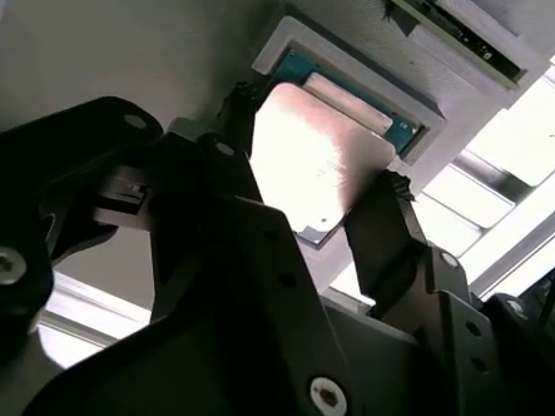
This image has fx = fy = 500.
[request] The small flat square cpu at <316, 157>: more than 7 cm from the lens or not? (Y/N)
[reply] Y
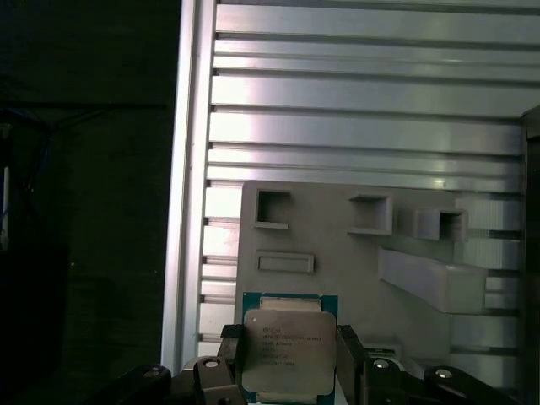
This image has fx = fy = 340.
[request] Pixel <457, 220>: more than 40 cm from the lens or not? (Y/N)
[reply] N
